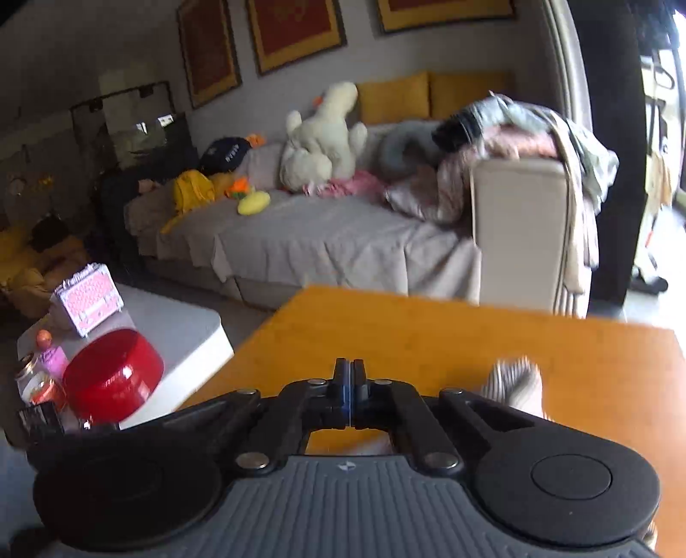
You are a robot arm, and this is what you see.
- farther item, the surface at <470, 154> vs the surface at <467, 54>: The surface at <467, 54>
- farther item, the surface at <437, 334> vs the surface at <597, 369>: The surface at <437, 334>
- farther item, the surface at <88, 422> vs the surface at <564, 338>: The surface at <88, 422>
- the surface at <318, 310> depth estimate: 0.47 m
